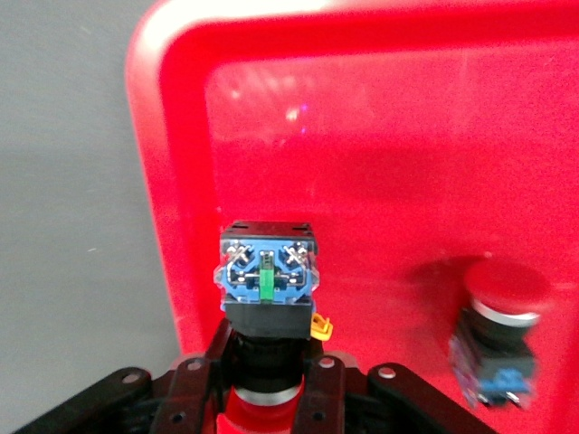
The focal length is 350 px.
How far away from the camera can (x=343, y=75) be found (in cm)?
16.7

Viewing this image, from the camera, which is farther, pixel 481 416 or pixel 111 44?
pixel 481 416

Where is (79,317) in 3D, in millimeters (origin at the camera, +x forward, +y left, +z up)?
(226, 138, -63)

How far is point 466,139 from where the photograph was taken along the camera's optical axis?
0.572 ft

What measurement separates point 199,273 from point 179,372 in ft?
0.257

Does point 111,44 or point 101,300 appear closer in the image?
point 111,44

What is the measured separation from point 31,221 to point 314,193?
0.166 metres

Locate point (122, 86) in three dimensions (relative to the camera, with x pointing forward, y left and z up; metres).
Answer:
(0.174, 0.085, 0.067)

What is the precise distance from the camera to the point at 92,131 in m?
0.183

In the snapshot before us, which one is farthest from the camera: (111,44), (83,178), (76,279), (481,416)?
(481,416)

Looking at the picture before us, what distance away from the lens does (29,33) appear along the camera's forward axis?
0.548 ft

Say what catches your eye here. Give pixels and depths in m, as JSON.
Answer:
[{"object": "red-capped button", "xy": [269, 281], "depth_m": 0.120}]

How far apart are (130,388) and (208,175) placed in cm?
11.0

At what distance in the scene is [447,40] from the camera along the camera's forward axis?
155 millimetres

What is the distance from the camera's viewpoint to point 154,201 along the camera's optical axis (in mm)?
168

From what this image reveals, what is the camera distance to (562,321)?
0.210 meters

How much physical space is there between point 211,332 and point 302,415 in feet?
0.417

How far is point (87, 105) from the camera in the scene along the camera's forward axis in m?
0.178
